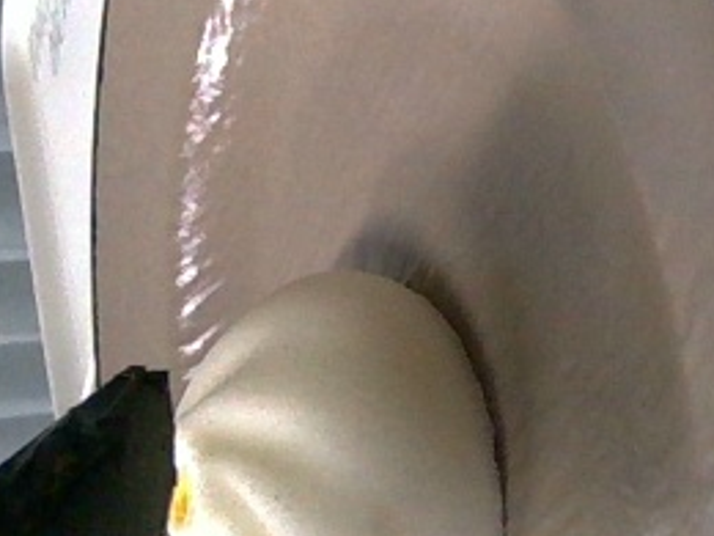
**How far back from the lens is the spot at <490, 369> in mm?**
The depth is 149 mm.

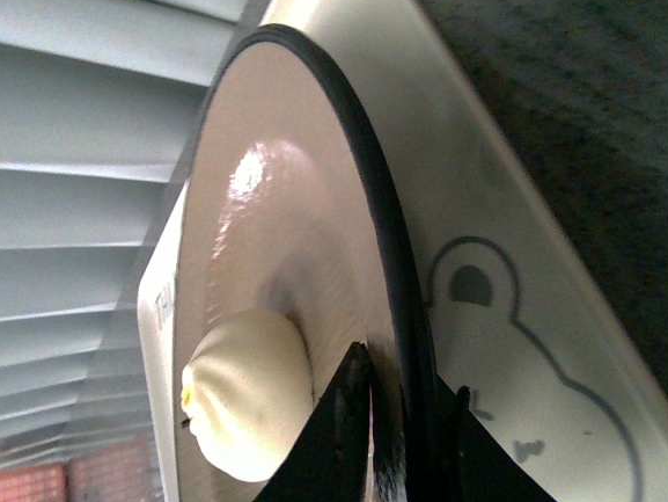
**How far back from the lens is the spot at <595, 424> in mm?**
The depth is 111 mm.

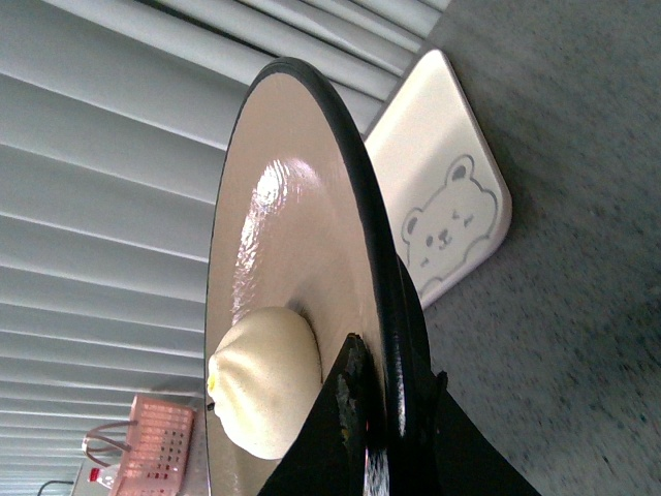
**How far back from the lens is the spot at <564, 23> in mm?**
The depth is 275 mm.

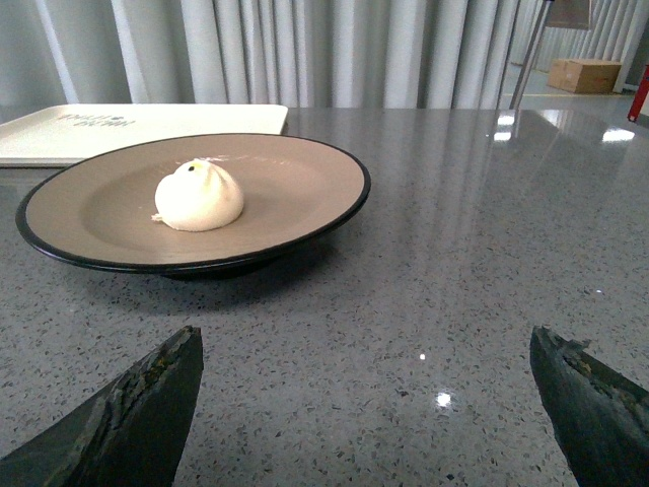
**How far back from the lens is the spot at <53, 55> in mm?**
The depth is 674 mm.

